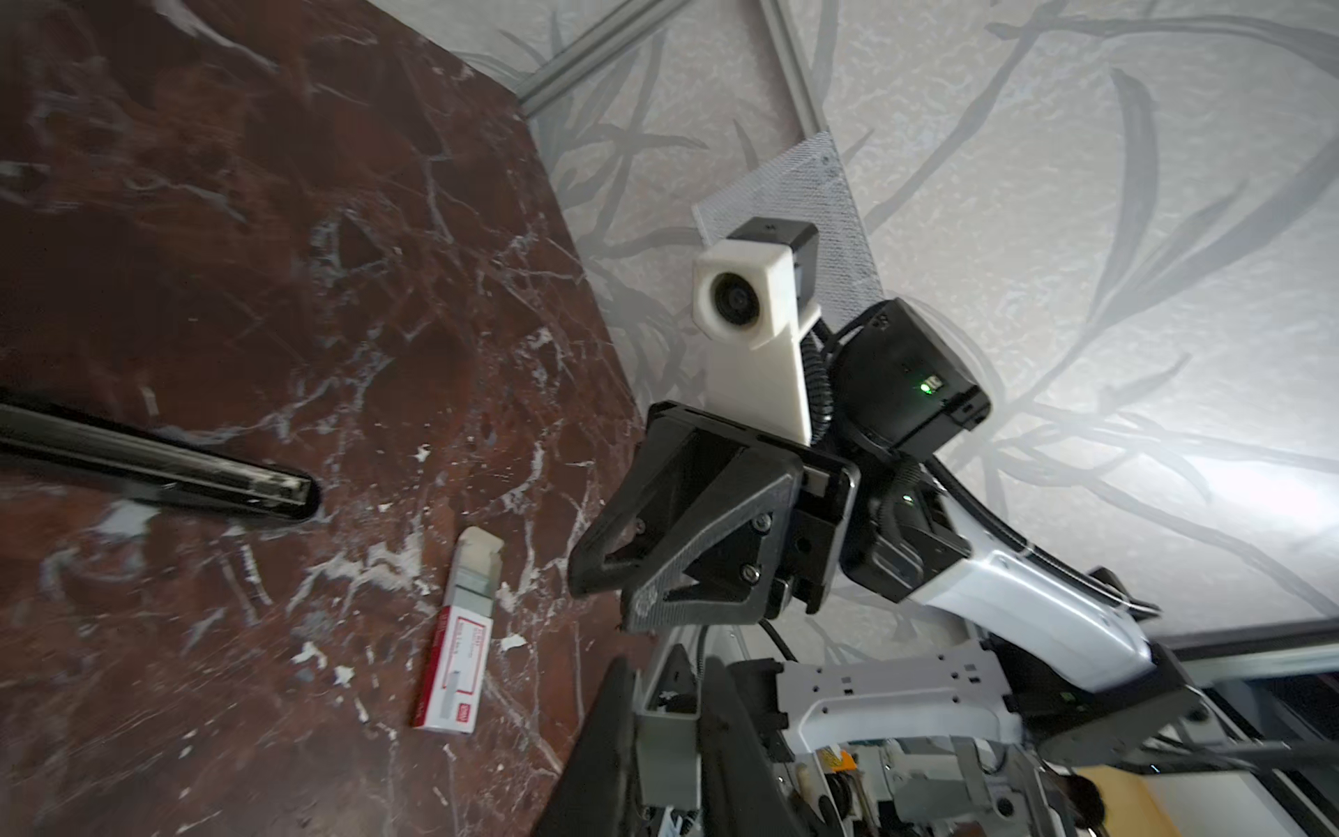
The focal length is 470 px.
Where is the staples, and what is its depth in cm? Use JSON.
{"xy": [455, 656], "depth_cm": 31.8}
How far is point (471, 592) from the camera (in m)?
0.35
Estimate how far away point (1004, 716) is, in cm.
37.5
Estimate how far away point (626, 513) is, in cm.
16.8
